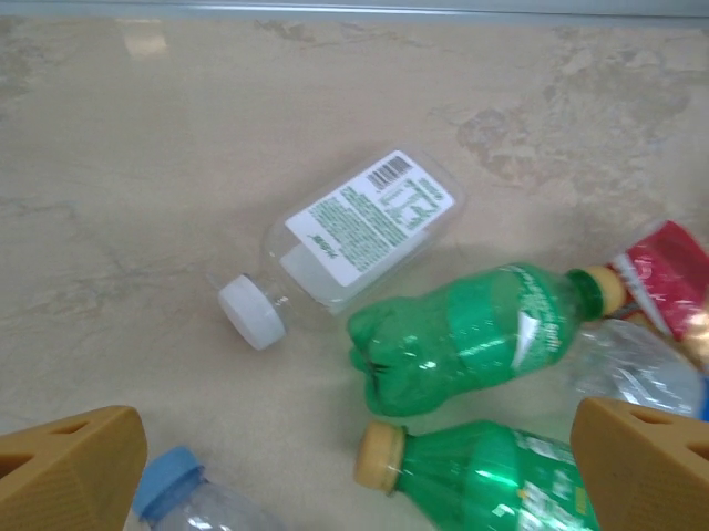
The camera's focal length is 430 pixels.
Which is farther from the tips of the gripper's fingers, the white label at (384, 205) or the green bottle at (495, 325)? Answer in JSON. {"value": "white label"}
Which side of the frame must the blue cap at (171, 478) be shifted toward so it is in line with the gripper? Answer in JSON. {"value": "right"}
Hey, in this wrist-cam shot, is the green bottle down or up from the blue cap at (171, 478)? Answer in JSON. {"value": "up"}
